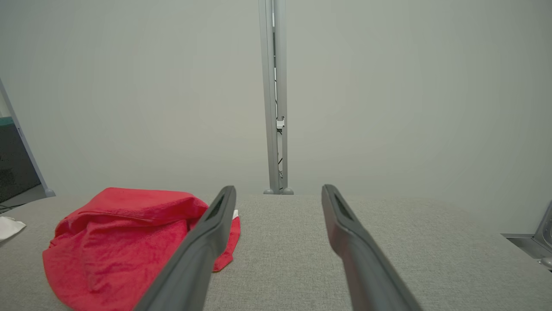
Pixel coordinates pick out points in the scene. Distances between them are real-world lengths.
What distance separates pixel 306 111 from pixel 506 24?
58.1 centimetres

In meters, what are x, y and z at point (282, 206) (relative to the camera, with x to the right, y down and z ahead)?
(0.012, 0.069, 0.429)

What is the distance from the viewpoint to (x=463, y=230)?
0.341 meters

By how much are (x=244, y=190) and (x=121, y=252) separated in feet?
1.836

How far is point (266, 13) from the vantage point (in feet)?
1.917

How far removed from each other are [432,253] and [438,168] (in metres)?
0.530

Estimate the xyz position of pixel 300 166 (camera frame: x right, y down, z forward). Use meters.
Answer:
(0.086, -0.021, 0.752)

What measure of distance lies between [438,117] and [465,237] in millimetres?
456

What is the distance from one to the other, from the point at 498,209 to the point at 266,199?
85.6cm

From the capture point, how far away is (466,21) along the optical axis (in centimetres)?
53.9

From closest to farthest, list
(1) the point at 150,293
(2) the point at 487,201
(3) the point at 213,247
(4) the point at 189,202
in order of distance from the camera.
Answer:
1. (1) the point at 150,293
2. (3) the point at 213,247
3. (4) the point at 189,202
4. (2) the point at 487,201

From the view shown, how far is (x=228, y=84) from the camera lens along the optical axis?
2.177 ft

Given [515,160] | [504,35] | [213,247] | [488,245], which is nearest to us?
[213,247]

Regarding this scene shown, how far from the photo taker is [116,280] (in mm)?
213

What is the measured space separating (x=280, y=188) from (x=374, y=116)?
0.396 meters

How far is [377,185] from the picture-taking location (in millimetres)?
744

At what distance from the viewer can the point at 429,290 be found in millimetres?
238

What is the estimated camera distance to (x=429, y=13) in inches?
21.47

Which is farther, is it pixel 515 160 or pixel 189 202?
pixel 515 160

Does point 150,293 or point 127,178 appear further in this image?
point 127,178

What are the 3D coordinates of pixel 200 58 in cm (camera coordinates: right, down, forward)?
(-23.1, -34.4, 64.4)

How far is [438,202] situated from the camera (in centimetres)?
44.3

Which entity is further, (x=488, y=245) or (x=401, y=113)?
(x=401, y=113)
